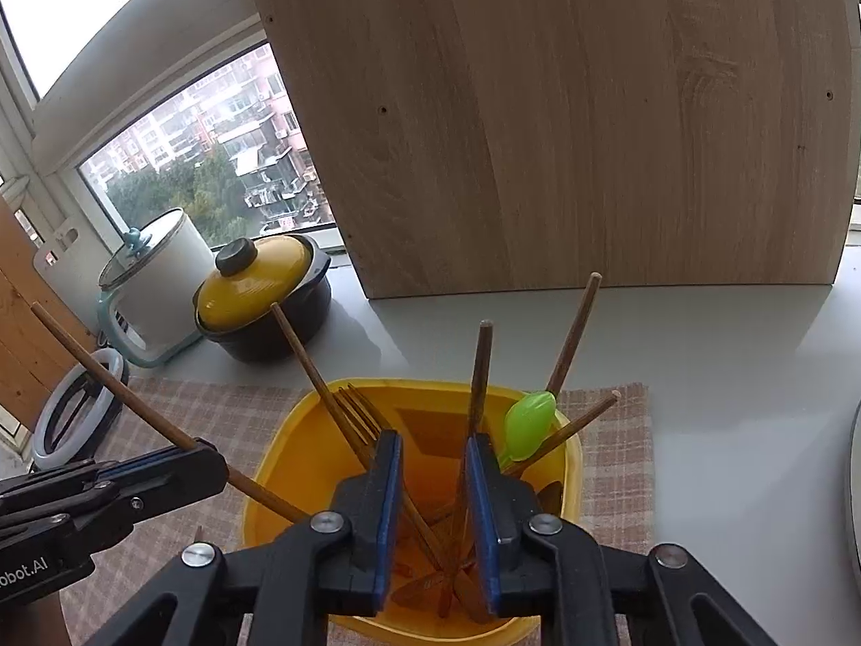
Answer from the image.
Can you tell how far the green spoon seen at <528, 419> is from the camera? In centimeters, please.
16.0
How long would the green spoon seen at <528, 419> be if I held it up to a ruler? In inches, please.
1.1
